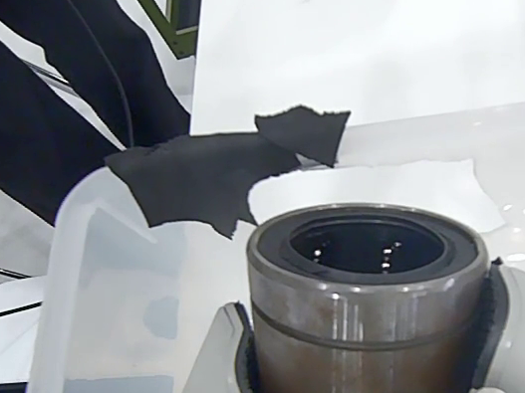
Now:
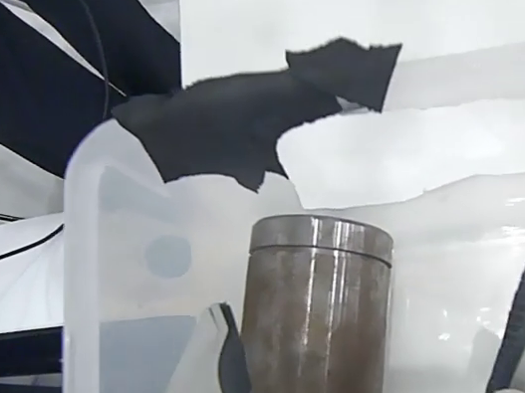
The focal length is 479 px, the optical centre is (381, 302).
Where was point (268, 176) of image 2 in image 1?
[240, 224]
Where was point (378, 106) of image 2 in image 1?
[331, 163]
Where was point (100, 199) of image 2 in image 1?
[87, 239]
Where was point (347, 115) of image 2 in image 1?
[306, 171]
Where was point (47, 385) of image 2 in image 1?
out of view
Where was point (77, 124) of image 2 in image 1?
hidden
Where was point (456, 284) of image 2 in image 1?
hidden
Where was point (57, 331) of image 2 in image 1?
hidden
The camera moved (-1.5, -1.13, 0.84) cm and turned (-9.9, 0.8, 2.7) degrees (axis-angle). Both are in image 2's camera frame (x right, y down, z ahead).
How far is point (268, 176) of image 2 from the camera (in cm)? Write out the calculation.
In image 1: (240, 224)
Lens distortion: small
Corrected for the turn = (240, 224) rotated by (9.9, -0.8, -2.7) degrees = (221, 143)
Disparity in x = 221 - 268 = -47 px
Pixels from centre = 221 - 381 = -160 px
Depth = (focal length * move right - pixels from centre * move ahead) / disparity = (479 * (-1.5) - (-160) * 0.84) / (-47) = (-718.5 - (-134.4)) / (-47) = -584.1 / (-47) = 12.4 cm
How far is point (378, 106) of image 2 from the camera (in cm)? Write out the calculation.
In image 1: (331, 163)
Lens distortion: small
Corrected for the turn = (331, 163) rotated by (9.9, -0.8, -2.7) degrees = (312, 70)
Disparity in x = 312 - 378 = -66 px
Pixels from centre = 312 - 381 = -69 px
Depth = (focal length * move right - pixels from centre * move ahead) / disparity = (479 * (-1.5) - (-69) * 0.84) / (-66) = (-718.5 - (-57.96)) / (-66) = -660.54 / (-66) = 10.0 cm
